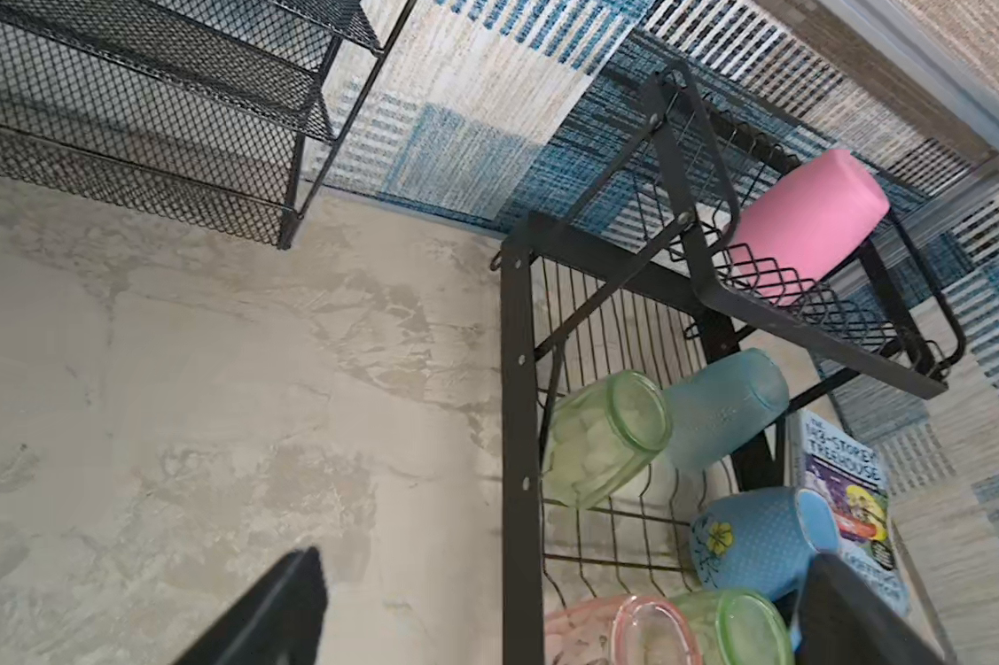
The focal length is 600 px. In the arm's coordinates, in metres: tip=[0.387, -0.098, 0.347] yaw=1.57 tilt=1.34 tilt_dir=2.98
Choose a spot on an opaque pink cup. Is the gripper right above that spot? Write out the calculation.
Opaque pink cup: at (810, 220)
Going straight down, the gripper lands: below the image
Offset right in the image ≈ 0.251 m
Offset up in the image ≈ 0.297 m
Image right, in the arm's axes = (cos(yaw), sin(yaw)) = (cos(1.57), sin(1.57)) = (0.001, 1.000)
Image up, in the arm's axes = (-sin(yaw), cos(yaw)) = (-1.000, 0.001)
Move = offset right * image right + offset up * image up = 0.251 * (0.001, 1.000) + 0.297 * (-1.000, 0.001) = (-0.297, 0.251) m
New position = tip + move = (0.387, -0.098) + (-0.297, 0.251) = (0.090, 0.153) m
Length of the move = sqrt((-0.297)^2 + 0.251^2) = 0.389 m
Lined up (within 0.02 m)? 0.389 >= 0.02, so no
